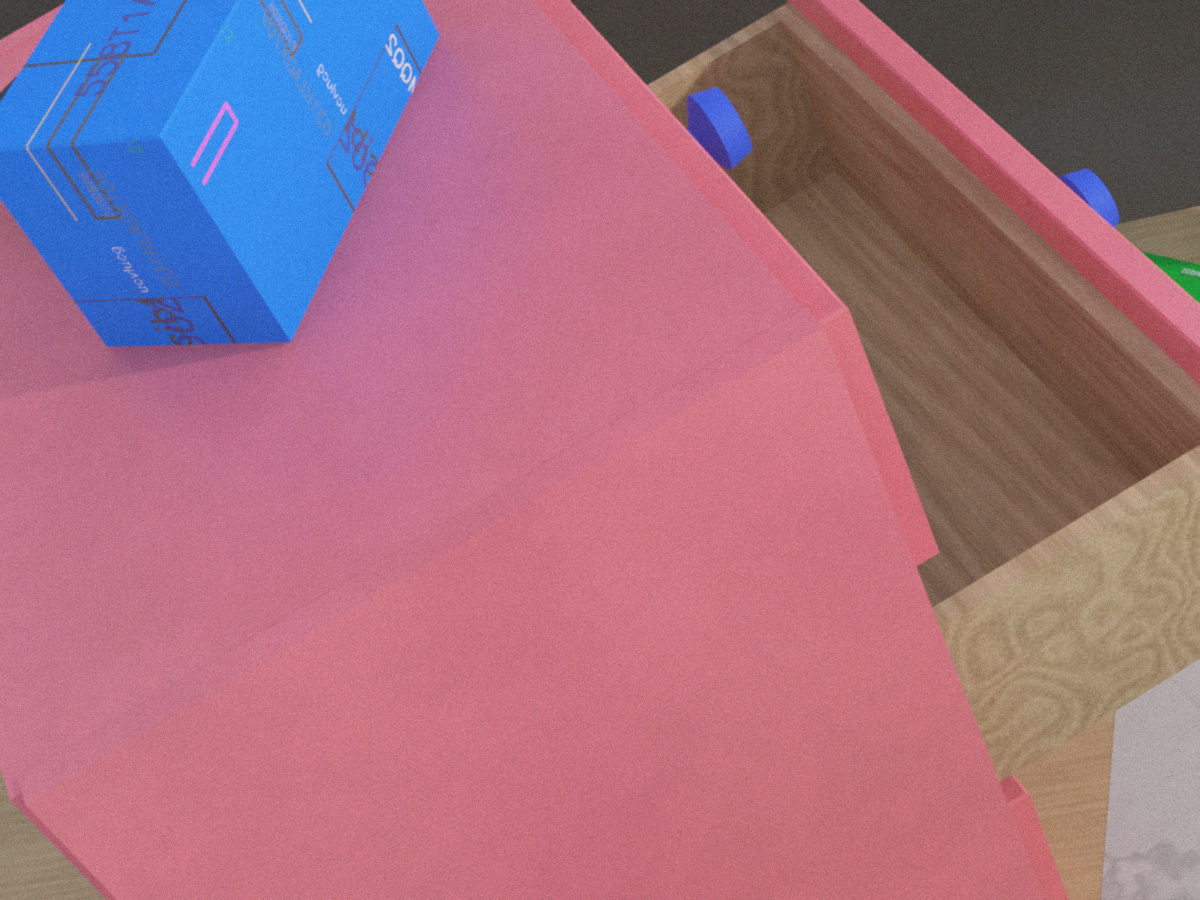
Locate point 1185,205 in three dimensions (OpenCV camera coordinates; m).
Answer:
(0.352, -0.147, 1.332)

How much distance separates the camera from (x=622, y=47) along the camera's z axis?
4.138ft

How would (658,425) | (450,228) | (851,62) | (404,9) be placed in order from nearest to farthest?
(658,425) → (450,228) → (404,9) → (851,62)

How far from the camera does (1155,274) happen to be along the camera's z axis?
70.4cm

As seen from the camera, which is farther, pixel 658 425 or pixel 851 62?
pixel 851 62

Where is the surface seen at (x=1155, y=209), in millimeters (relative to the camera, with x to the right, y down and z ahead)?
(335, -145, 1335)

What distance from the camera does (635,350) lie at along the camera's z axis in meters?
0.571

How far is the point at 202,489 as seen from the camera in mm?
593

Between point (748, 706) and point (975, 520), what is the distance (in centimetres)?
20.0

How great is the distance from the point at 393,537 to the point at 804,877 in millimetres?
205

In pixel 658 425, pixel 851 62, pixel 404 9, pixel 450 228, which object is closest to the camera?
pixel 658 425

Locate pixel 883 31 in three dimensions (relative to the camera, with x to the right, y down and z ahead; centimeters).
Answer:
(10.6, -15.7, 83.2)

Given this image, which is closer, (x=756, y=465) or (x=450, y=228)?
(x=756, y=465)

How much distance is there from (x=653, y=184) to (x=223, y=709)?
7.35 inches

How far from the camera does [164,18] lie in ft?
1.984

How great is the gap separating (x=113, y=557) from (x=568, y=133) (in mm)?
178

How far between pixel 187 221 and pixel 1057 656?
0.304 metres

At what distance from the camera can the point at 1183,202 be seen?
1.330 metres

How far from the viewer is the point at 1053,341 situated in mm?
786

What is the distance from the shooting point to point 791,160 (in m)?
0.936

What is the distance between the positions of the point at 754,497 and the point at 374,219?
0.488ft

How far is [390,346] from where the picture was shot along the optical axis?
60.5 centimetres
